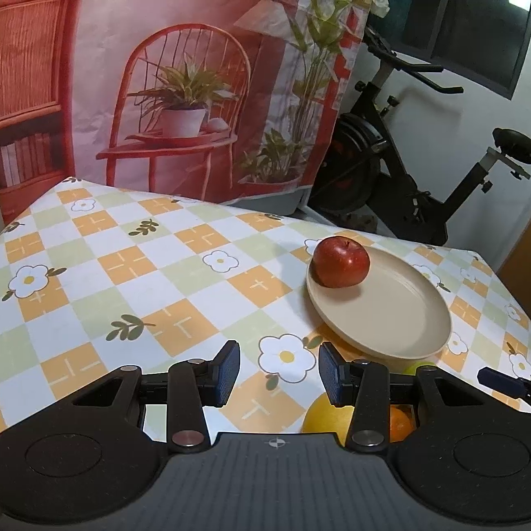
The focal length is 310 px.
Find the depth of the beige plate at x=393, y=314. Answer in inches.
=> Estimated at 14.1 in.
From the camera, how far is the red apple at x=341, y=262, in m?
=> The camera is 0.333 m from the red apple at x=341, y=262.
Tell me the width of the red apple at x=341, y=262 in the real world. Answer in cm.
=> Roughly 6.9 cm.
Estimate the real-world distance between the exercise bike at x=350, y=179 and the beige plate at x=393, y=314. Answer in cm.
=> That's roughly 110.2 cm.
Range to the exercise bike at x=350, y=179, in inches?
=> Around 52.3 in.
